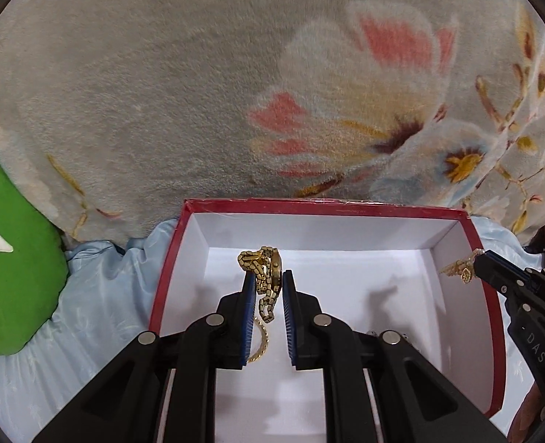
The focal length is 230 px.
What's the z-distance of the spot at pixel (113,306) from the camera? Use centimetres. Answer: 21.1 cm
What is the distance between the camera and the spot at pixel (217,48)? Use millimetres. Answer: 114 mm
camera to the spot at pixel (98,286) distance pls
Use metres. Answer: 0.234 m
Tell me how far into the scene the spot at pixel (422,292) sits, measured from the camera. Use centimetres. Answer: 23.6 cm
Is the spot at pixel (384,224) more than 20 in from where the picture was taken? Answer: no
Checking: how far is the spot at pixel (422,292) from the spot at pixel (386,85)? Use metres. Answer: 0.246 m
